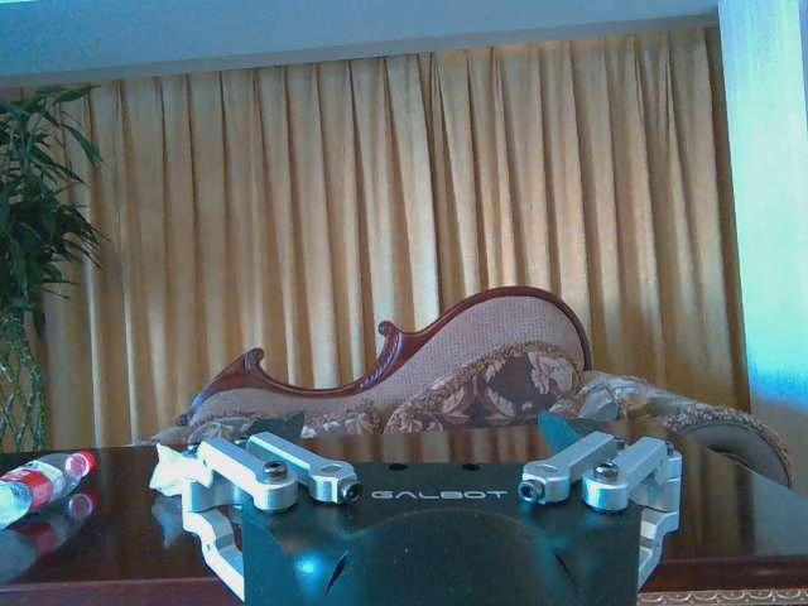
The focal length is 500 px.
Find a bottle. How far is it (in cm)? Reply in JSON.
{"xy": [43, 480], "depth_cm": 58.2}
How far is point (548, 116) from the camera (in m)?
2.594
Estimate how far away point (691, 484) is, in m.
0.556
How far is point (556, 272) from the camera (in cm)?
259.2
